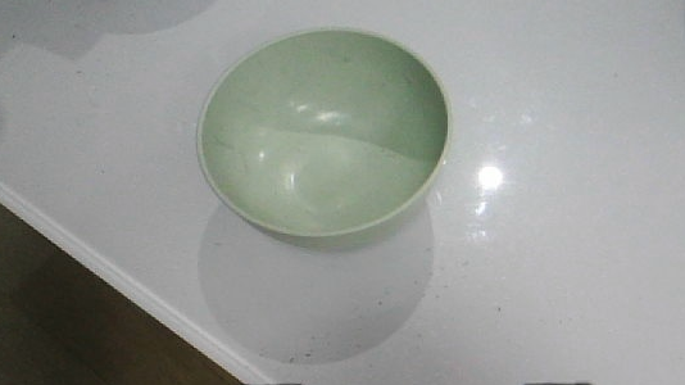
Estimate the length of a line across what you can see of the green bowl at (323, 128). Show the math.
Actual span ≈ 12.8 cm
Edge pixels: (198, 133), (447, 133)
Span in pixels = 447 - 198 = 249 px
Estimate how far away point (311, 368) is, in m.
0.339
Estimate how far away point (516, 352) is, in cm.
34.0
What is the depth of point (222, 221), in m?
0.377
